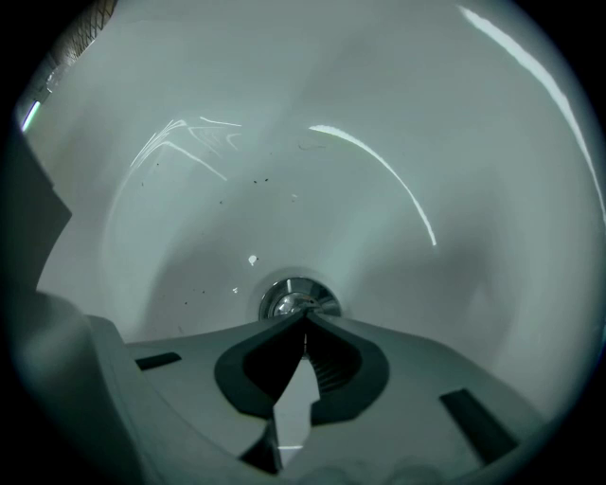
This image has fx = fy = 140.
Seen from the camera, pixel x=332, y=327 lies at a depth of seventy-nine millimetres.
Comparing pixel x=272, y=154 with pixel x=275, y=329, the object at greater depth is pixel x=272, y=154.
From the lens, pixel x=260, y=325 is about eighty millimetres away.
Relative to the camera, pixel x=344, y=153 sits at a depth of one hundred twenty-eight millimetres.
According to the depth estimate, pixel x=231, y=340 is fifty-eight millimetres from the camera.
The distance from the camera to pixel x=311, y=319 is ninety-five millimetres.
